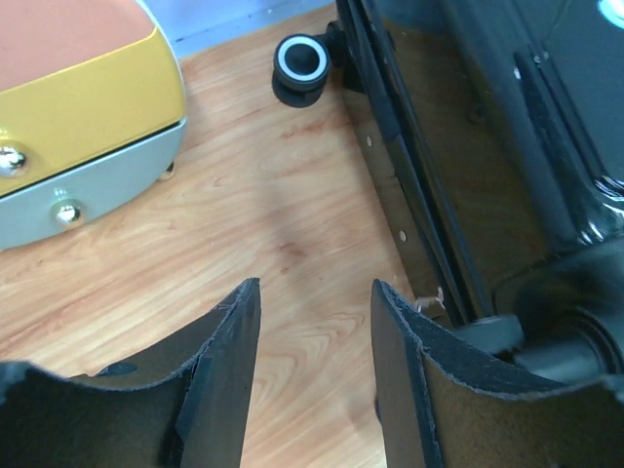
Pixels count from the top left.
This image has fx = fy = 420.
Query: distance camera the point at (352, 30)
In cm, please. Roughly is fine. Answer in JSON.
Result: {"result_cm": 33}
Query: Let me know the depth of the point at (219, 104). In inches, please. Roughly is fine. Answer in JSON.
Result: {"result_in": 17}
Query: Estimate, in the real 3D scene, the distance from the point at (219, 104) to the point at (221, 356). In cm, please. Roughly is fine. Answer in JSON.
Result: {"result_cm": 39}
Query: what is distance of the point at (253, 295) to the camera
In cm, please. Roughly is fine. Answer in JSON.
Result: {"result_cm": 13}
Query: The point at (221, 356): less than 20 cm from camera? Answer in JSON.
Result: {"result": true}
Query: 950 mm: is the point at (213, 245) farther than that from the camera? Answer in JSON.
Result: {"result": false}
